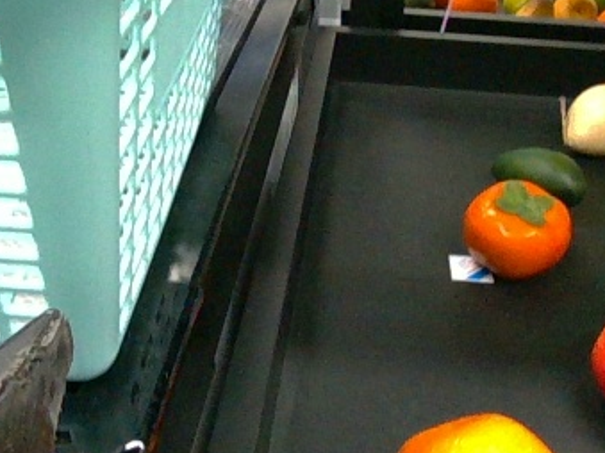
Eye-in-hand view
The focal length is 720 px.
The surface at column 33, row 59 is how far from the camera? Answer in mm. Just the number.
177
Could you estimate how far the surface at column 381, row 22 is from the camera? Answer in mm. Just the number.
1199
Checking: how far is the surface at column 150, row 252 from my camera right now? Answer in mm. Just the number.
306
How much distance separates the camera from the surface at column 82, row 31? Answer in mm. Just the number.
179
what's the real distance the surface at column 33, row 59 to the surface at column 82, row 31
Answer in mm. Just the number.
15
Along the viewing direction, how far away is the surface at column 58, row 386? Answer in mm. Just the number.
97
